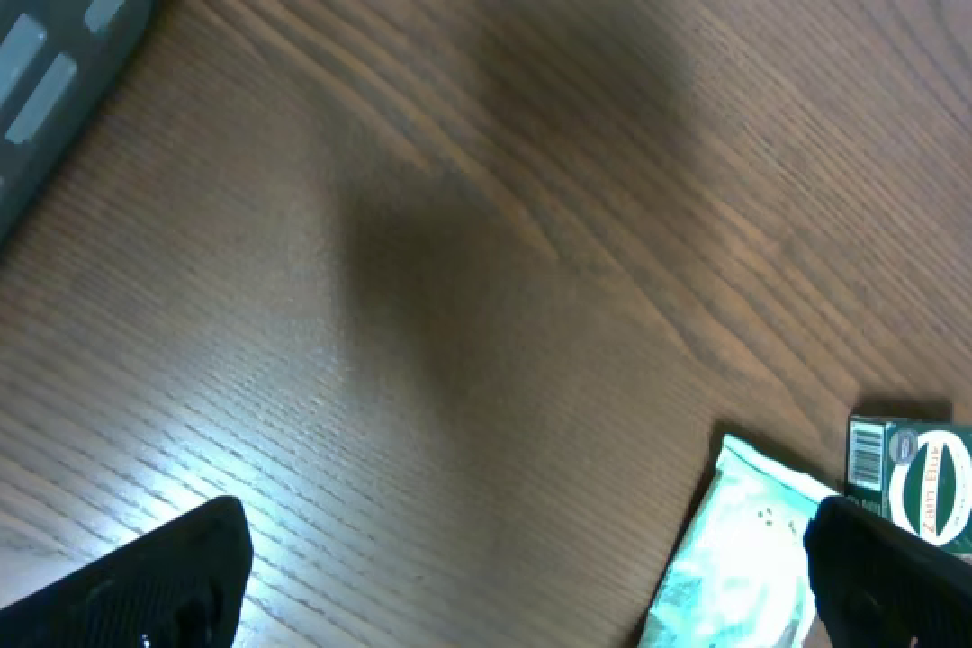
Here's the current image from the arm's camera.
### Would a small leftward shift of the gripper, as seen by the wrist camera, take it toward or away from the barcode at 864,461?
away from

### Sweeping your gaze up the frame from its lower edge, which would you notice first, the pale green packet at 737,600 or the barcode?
the pale green packet

